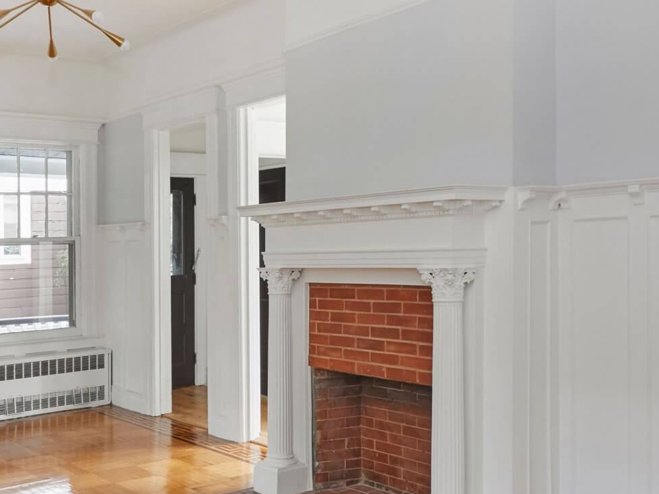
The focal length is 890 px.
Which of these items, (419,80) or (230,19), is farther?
(230,19)

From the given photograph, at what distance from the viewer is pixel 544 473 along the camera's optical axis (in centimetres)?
415

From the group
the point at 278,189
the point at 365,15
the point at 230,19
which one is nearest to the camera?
the point at 365,15

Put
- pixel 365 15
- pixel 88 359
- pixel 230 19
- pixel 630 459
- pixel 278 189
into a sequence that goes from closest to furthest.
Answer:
pixel 630 459
pixel 365 15
pixel 230 19
pixel 88 359
pixel 278 189

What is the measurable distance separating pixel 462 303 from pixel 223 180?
9.05ft

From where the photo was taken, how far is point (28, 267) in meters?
7.28

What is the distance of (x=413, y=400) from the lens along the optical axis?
4.84 metres

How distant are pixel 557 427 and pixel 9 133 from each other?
497 cm

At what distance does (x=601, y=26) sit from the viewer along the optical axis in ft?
13.5

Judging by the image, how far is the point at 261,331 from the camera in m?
8.30

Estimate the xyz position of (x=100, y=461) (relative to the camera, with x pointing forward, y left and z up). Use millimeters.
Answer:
(5623, 1514, -1415)

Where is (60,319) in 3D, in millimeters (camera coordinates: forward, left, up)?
(7505, 2348, -635)

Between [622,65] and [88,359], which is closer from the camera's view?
[622,65]

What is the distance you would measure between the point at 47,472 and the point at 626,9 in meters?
4.06

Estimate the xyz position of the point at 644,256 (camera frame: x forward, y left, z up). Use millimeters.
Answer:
(3906, -1305, -54)

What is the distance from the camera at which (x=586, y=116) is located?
4123mm

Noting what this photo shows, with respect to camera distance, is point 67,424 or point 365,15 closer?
point 365,15

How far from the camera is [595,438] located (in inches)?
161

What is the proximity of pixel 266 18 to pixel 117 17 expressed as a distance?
1126 mm

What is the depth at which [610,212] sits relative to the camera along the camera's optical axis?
13.2ft

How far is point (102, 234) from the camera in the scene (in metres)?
7.60

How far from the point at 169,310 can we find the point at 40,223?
1.38m

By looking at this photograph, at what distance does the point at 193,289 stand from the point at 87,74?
248cm
